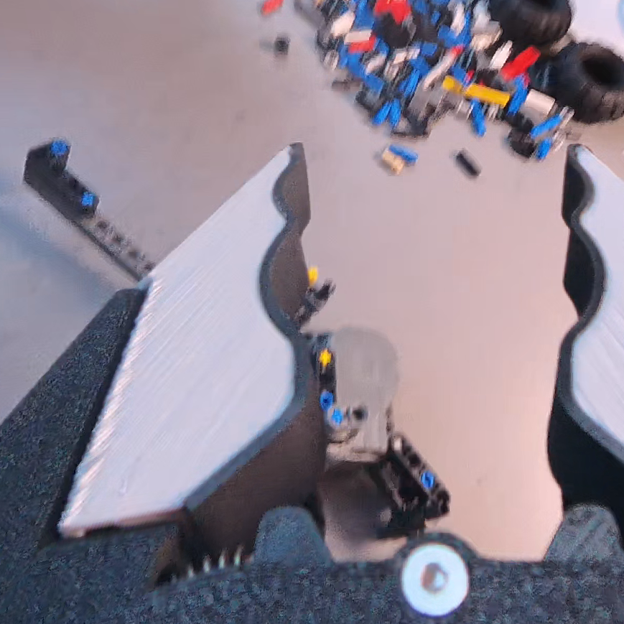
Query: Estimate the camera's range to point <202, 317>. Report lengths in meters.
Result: 0.092 m
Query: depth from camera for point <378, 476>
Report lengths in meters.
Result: 0.223 m
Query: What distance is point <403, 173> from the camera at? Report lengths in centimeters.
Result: 29.2 cm
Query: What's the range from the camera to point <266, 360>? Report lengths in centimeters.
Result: 8.4 cm
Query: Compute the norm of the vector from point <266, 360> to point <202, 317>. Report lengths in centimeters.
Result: 1.4 cm
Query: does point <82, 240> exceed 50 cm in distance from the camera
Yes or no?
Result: no
